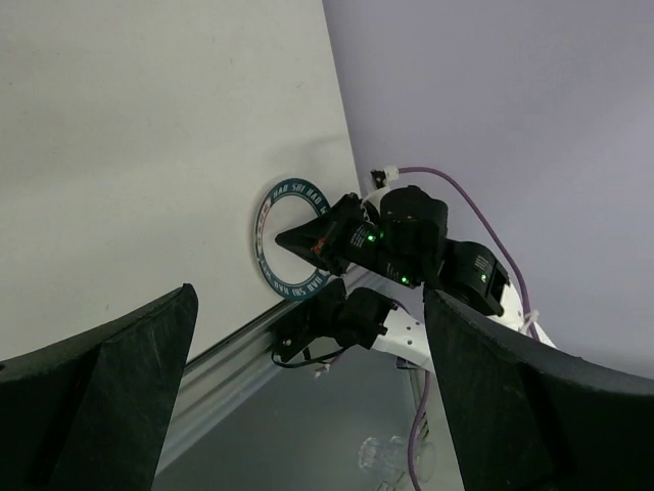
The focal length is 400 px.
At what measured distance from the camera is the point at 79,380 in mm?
80

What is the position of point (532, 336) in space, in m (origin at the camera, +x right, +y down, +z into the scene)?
(0.250, 0.106, 0.479)

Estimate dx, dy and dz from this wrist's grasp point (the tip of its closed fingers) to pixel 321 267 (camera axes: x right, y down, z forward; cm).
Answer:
(0.0, 0.9, 40.1)

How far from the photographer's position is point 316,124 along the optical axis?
2.409 feet

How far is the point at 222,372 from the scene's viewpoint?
0.561 meters

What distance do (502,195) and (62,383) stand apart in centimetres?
77.1

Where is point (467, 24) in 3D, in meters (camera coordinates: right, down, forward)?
(0.241, -0.380, 0.672)

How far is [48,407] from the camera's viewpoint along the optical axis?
2.81 inches

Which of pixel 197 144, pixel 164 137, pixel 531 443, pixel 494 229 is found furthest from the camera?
pixel 494 229

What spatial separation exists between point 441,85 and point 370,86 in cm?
14.7

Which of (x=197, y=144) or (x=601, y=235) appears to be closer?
(x=197, y=144)

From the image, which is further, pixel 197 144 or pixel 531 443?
pixel 197 144

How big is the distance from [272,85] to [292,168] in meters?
0.136

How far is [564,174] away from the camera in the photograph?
2.190 feet

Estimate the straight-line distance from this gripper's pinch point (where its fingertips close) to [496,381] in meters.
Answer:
0.076

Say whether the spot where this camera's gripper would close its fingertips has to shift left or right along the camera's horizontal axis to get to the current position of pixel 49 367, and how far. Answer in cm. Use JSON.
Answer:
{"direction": "left", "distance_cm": 4.7}

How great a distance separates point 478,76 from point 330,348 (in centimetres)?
55.3

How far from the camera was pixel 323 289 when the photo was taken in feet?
2.384

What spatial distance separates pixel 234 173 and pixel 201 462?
15.81 inches

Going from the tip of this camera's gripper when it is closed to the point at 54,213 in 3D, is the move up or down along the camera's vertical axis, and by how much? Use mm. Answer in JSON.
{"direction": "up", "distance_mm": 53}

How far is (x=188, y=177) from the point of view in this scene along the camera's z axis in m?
0.524

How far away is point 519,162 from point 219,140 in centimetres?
51.1

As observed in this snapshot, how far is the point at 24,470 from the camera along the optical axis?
0.069 metres

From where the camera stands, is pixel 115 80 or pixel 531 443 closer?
pixel 531 443

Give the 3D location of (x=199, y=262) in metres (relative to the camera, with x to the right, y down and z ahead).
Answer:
(-0.168, 0.019, 0.536)

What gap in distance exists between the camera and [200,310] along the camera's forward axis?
536 mm

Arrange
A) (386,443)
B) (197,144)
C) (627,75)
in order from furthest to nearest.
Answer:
(386,443), (627,75), (197,144)
